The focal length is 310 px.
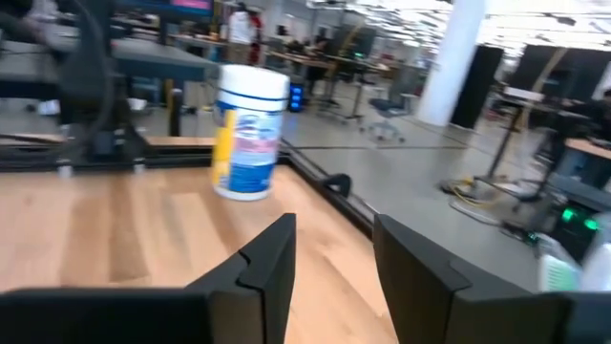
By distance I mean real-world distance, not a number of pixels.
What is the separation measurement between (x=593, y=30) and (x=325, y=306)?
6173 millimetres

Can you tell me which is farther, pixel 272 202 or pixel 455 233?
pixel 455 233

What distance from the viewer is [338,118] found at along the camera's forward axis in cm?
531.8

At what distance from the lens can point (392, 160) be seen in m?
3.835

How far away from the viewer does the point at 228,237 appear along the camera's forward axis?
1.433 ft

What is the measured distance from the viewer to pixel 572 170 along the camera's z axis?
2392 millimetres

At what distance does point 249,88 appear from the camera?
1.528ft

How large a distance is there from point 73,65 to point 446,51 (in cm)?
629.7

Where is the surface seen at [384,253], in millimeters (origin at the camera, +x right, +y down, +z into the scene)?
(23, 24, 92)

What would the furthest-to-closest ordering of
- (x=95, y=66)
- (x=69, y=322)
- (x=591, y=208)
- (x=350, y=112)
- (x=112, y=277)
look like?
(x=350, y=112)
(x=591, y=208)
(x=95, y=66)
(x=112, y=277)
(x=69, y=322)

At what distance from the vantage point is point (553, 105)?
2.747m

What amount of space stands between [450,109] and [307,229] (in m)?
6.241

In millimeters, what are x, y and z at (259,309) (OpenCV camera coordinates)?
(-8, 25, 56)

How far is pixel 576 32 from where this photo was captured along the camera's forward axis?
14.953 ft

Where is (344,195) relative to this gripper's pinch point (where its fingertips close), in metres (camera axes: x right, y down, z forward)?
(0.069, 0.027, 0.532)

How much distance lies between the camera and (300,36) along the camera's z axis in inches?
221.35

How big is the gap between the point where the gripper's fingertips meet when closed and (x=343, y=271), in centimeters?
33.1

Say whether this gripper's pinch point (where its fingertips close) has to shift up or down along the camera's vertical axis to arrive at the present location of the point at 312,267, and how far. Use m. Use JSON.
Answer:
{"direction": "down", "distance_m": 0.107}

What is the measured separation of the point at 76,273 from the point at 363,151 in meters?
3.764

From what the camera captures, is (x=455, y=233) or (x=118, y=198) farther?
(x=455, y=233)

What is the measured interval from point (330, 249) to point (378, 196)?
2.446 metres

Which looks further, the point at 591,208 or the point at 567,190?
the point at 567,190

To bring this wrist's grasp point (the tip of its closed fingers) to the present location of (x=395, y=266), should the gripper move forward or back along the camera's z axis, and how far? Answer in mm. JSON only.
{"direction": "back", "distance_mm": 25}

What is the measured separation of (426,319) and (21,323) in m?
0.070

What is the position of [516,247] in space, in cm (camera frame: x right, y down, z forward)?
(165.0, 57.6, 240.4)

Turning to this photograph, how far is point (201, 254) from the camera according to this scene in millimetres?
395

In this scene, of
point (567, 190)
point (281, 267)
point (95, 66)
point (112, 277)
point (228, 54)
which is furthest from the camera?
point (228, 54)
